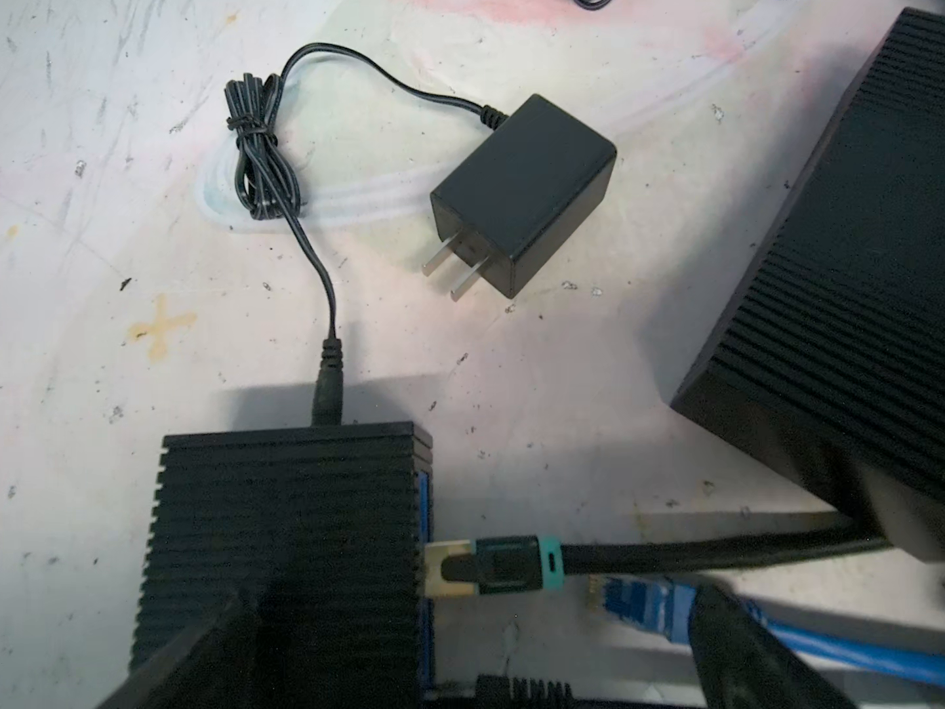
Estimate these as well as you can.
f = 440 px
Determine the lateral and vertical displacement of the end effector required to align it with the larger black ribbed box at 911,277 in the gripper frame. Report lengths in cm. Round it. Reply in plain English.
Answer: 11 centimetres right and 5 centimetres up in the tool frame.
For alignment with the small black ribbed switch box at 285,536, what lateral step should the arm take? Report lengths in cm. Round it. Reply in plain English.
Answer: That's 4 centimetres left.
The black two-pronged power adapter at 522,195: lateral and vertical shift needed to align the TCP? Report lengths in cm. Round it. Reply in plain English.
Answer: You'd go 2 centimetres right and 7 centimetres up.
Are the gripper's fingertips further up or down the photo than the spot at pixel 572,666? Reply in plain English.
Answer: In the photo, the gripper's fingertips appear further up.
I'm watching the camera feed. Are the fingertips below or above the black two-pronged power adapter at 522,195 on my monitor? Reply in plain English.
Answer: In the frame, the fingertips are below the black two-pronged power adapter at 522,195.
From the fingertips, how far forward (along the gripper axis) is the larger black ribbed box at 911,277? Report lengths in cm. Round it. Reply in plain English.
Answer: About 4 centimetres, forward only.
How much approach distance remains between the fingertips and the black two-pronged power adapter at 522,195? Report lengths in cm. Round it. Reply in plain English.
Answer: About 7 centimetres, forward only.
